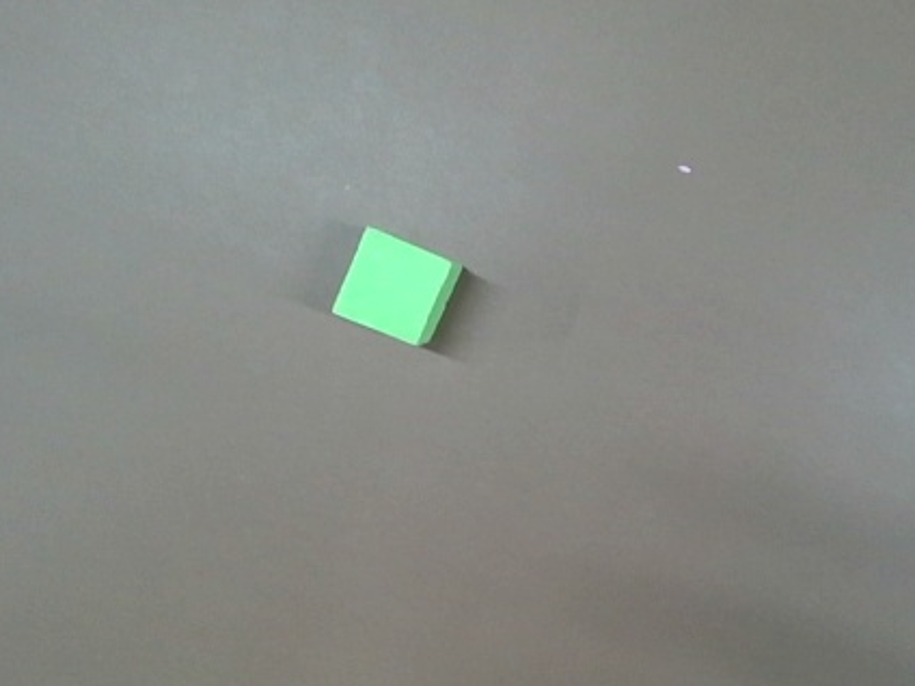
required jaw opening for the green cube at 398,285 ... 6.4 cm
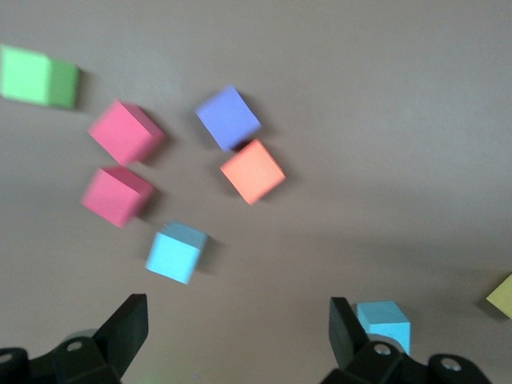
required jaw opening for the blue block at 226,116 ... 5.9 cm
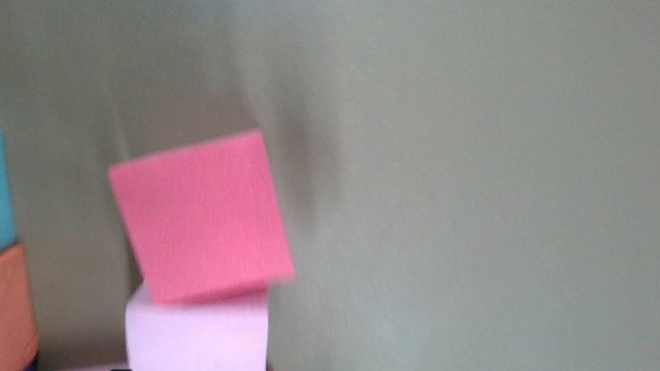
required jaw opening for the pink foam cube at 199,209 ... 5.7 cm
